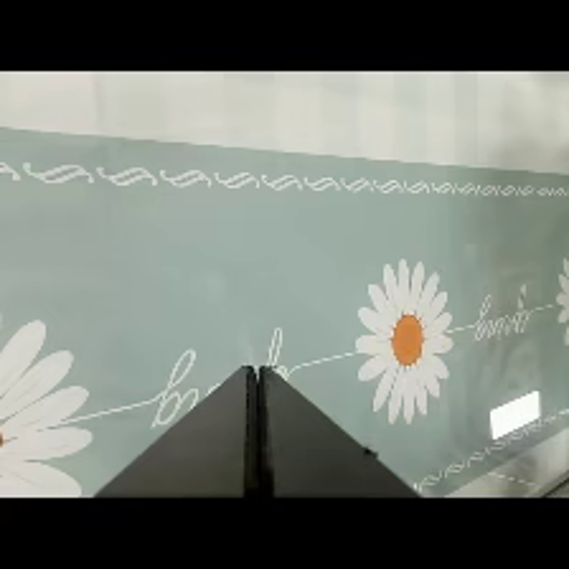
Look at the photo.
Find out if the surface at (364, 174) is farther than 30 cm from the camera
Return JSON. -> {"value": true}
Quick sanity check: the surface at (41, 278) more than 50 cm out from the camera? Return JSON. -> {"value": false}
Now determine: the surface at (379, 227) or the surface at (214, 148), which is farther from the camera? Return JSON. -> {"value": "surface at (379, 227)"}
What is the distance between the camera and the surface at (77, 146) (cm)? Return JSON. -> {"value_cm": 28.6}
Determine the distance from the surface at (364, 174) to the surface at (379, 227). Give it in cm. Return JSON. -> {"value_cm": 3.9}
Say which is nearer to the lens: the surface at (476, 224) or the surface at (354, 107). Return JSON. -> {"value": "surface at (354, 107)"}
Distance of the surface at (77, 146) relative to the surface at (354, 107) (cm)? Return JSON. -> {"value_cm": 20.1}
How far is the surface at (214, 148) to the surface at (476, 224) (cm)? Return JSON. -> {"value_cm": 26.8}
